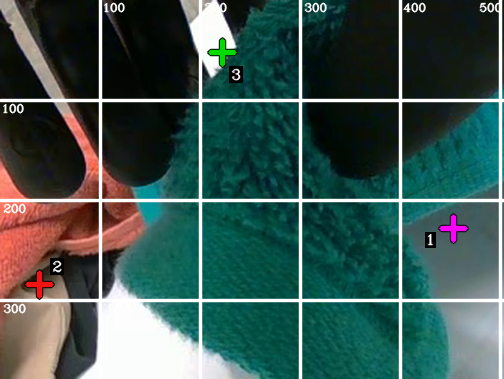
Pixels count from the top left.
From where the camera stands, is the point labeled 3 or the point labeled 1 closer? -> the point labeled 1
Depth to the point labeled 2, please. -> 32.4 cm
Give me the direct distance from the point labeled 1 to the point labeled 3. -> 34.8 cm
